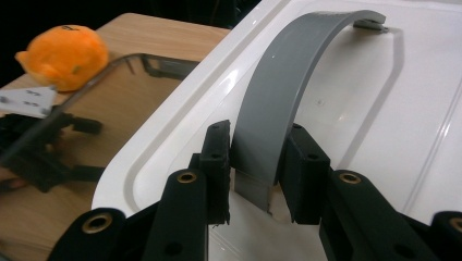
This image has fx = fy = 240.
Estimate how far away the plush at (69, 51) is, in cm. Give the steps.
Real span ≈ 14.0 cm
Endpoints: (36, 81), (93, 31)
Span in the image = √((93 − 36)² + (81 − 31)²) = 76 px
Distance from the camera = focal length × real span / span in the image = 240 × 14.0 / 76 = 44.2 cm
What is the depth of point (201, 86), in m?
0.18
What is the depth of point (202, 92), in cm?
18.0
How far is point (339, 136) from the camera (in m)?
0.14
